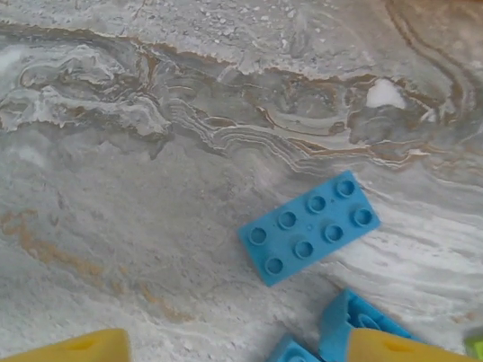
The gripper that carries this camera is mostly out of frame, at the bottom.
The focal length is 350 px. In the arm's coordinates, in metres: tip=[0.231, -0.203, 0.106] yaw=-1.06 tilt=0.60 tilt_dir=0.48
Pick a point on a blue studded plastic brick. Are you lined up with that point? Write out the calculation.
Blue studded plastic brick: pixel (327, 217)
Spot straight below the gripper: (233, 310)
Error right in the image ≈ 0.046 m
Error up in the image ≈ 0.047 m
Image right, in the arm's axes = (cos(yaw), sin(yaw)) = (cos(-1.06), sin(-1.06)) = (0.489, -0.872)
Image up, in the arm's axes = (-sin(yaw), cos(yaw)) = (0.872, 0.489)
Move = error right × image right + error up × image up = 0.046 × (0.489, -0.872) + 0.047 × (0.872, 0.489) = (0.063, -0.017) m
Goal = tip + move = (0.231, -0.203) + (0.063, -0.017) = (0.294, -0.220) m
Length of the move = √(0.063² + (-0.017)²) = 0.065 m
Lined up (within 0.02 m)? 0.065 ≥ 0.02, so no
